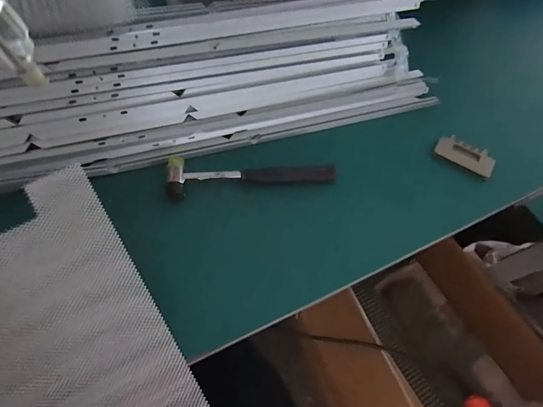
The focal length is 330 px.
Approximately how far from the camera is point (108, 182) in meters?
0.44

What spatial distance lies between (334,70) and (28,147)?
0.45 metres

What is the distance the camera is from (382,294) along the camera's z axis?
28.57 inches

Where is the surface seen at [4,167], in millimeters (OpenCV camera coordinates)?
(-353, -47, 418)

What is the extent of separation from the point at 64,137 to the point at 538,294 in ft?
3.56

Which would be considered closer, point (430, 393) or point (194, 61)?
point (194, 61)

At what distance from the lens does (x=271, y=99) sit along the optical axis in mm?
517

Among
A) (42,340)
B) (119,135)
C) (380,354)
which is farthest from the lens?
(380,354)

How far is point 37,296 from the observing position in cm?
32.9

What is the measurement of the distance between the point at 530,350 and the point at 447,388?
204mm

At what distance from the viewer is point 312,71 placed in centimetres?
52.4

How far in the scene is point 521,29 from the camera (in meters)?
0.73

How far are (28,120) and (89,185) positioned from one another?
0.476 ft

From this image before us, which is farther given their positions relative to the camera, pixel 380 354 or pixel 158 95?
pixel 380 354

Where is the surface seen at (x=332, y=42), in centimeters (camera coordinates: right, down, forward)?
(9.3, -24.9, 51.9)

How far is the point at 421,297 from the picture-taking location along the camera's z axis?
0.74m

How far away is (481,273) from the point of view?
74.8 cm

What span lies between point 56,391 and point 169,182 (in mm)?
258

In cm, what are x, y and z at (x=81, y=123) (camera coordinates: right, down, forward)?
(-24.8, -10.5, 41.8)

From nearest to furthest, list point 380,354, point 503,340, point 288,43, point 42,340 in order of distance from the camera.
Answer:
point 42,340 → point 288,43 → point 380,354 → point 503,340

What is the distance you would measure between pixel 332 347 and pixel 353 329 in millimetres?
53

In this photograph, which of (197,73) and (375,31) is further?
(375,31)

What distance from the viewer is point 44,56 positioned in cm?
36.4
